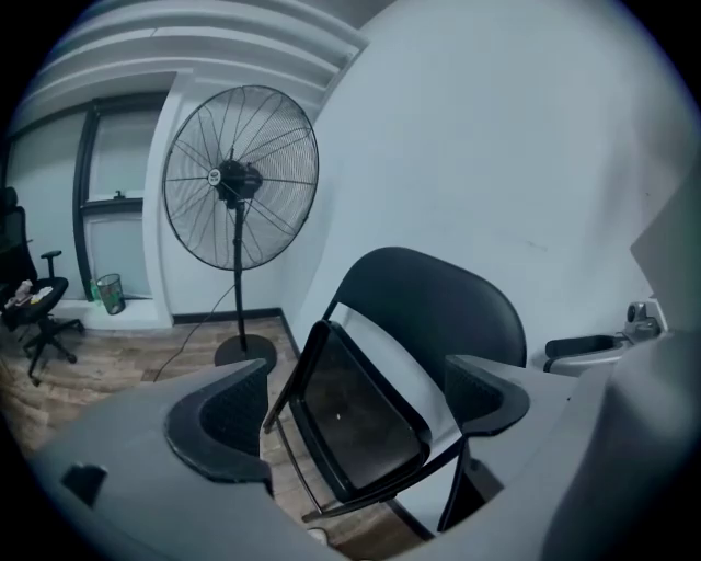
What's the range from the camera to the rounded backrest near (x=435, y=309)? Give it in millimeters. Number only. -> 271
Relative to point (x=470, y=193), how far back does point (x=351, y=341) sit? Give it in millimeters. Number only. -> 107
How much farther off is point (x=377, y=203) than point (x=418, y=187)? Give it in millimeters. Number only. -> 111
